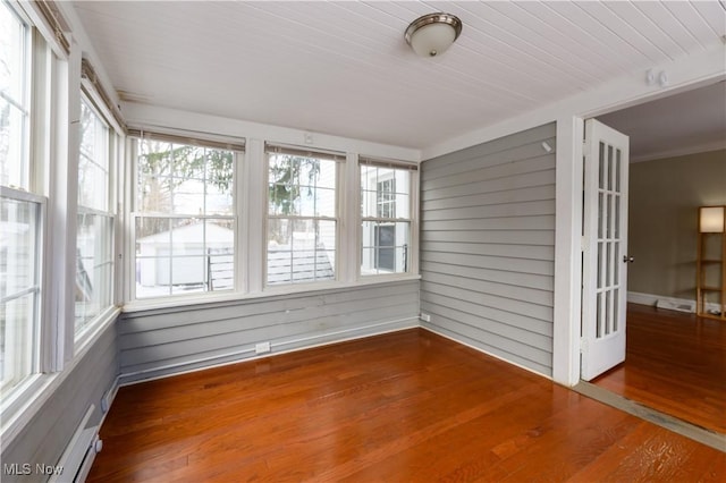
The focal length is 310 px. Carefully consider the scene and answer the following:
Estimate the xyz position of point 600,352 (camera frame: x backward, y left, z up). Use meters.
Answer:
(-2.69, -2.05, -0.96)

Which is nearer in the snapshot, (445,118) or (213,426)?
(213,426)

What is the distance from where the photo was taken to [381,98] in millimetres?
2531

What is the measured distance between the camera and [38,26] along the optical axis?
4.07 feet

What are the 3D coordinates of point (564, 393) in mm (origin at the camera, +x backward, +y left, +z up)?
(-2422, -1566, -1187)

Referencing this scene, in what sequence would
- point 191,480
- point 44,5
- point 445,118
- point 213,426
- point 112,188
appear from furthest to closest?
point 445,118 > point 112,188 > point 213,426 > point 191,480 > point 44,5

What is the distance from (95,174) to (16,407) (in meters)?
1.57

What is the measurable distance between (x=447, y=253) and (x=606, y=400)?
1941mm

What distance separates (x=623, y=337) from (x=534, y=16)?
2.92m

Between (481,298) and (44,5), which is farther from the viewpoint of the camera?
(481,298)

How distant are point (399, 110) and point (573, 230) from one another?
1.77 meters

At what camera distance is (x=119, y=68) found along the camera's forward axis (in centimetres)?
206

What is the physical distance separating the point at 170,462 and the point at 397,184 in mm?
3426

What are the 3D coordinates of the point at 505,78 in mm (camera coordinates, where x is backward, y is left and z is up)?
(-2238, -1023, 1170)

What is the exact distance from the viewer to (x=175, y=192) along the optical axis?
2.77 metres

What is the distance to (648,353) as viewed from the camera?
10.3 ft

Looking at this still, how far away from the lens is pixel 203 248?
290cm

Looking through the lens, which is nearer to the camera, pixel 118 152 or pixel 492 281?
pixel 118 152

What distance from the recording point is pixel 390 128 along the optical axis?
327 cm

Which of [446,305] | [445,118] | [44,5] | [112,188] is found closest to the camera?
[44,5]

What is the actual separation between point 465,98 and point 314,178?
1.71 meters

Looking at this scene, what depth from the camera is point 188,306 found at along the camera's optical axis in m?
2.76

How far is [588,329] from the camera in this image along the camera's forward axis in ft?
8.48
